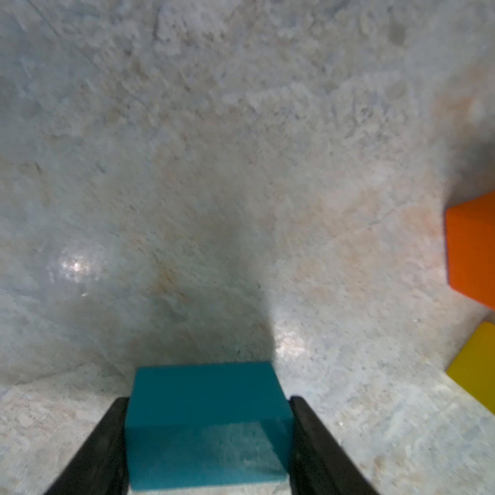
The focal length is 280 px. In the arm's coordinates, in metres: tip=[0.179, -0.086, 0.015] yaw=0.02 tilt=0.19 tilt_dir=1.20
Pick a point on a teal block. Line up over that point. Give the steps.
Teal block: at (208, 421)
Spot straight below the gripper: (207, 409)
Error right in the picture ≈ -0.001 m
Error up in the picture ≈ 0.012 m, ignoring height (the point only appears below the landing spot because of the viewpoint)
Picture right, in the arm's axes = (cos(yaw), sin(yaw)) = (cos(0.02), sin(0.02)) = (1.000, 0.020)
Picture up, in the arm's axes = (-sin(yaw), cos(yaw)) = (-0.020, 1.000)
Move = error right * picture right + error up * picture up = -0.001 * (1.000, 0.020) + 0.012 * (-0.020, 1.000) = (-0.001, 0.012) m
New position = tip + move = (0.179, -0.086) + (-0.001, 0.012) = (0.178, -0.074) m
Distance to move = sqrt((-0.001)^2 + 0.012^2) = 0.012 m
Lined up before the move (within 0.02 m)? 0.012 < 0.02, so yes
